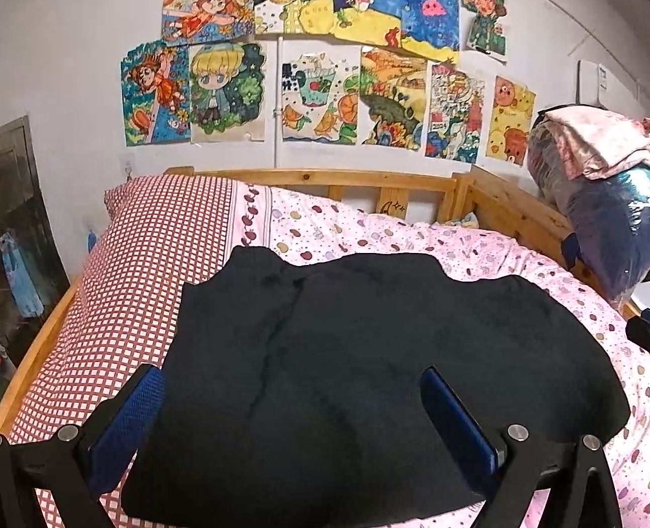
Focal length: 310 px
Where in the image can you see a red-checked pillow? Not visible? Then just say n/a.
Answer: (157, 249)
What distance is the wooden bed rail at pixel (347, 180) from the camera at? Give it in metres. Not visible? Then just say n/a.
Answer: About 0.997m.
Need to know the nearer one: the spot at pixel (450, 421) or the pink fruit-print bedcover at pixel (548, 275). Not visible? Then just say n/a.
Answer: The spot at pixel (450, 421).
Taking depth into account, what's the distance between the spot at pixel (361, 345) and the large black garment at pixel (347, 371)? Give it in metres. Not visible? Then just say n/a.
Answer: About 0.027m.
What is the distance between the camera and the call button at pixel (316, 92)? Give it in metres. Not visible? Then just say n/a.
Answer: n/a
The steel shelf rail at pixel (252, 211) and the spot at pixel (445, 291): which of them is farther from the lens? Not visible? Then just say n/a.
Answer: n/a
